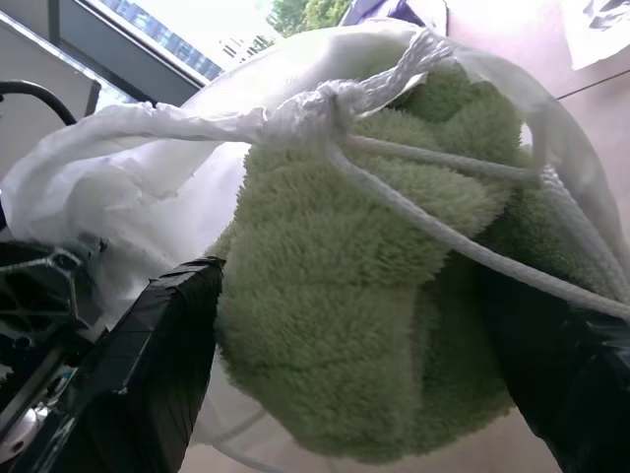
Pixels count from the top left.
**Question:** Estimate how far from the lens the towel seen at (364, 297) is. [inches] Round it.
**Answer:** Looks like 3 inches.

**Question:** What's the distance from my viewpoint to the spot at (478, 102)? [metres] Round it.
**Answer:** About 0.07 metres from the camera.

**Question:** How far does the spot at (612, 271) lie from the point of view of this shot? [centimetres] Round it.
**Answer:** It's roughly 7 centimetres from the lens.

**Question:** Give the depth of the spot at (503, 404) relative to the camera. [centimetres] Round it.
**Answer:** Roughly 8 centimetres from the viewpoint.

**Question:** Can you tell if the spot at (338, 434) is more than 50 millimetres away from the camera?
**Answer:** yes

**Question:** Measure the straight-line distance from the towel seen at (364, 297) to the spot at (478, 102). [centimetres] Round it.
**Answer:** Approximately 4 centimetres.

